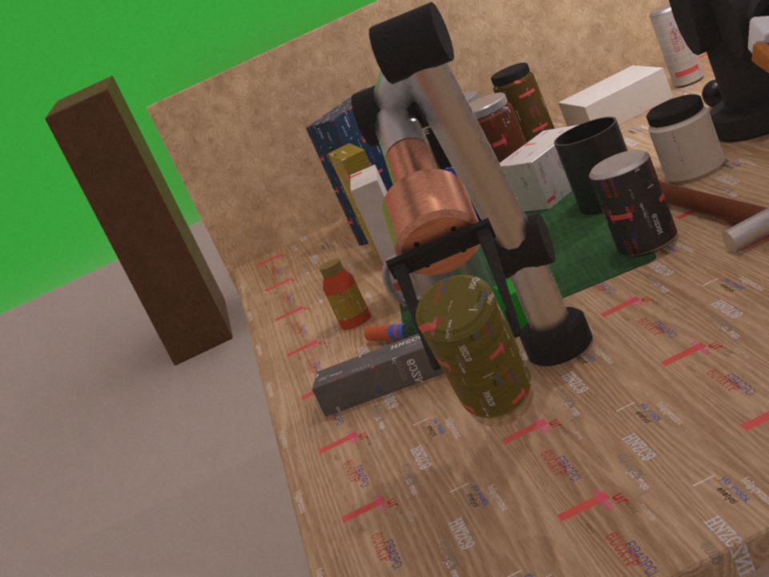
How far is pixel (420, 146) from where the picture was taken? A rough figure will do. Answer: 112cm.
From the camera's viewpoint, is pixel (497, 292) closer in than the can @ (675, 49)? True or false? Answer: True.
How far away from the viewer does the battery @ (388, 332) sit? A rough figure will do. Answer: 154cm.
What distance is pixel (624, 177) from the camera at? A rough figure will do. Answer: 142cm.
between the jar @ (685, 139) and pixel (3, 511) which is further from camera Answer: Pixel (3, 511).
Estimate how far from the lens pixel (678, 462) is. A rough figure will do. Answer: 102cm.
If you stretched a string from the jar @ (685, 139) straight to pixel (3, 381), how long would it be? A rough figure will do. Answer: 389cm.
